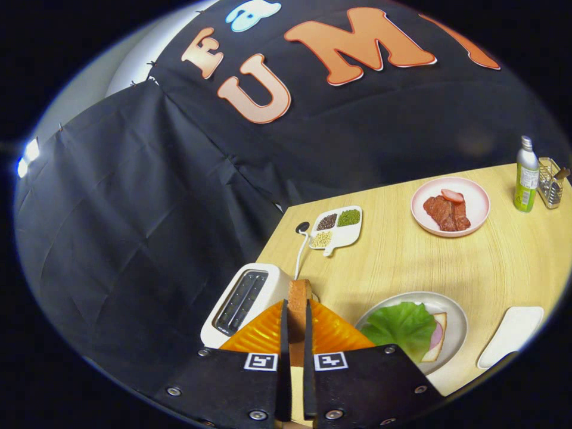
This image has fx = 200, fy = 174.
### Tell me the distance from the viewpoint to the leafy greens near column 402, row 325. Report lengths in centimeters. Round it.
22 cm

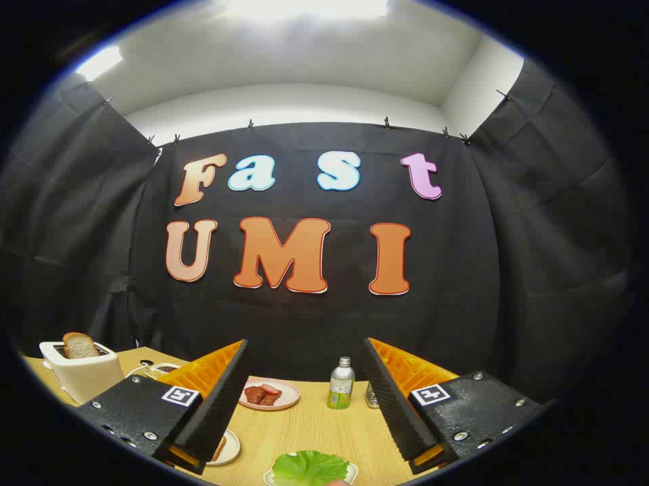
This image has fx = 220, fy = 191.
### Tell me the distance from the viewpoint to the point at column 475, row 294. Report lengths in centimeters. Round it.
77 cm

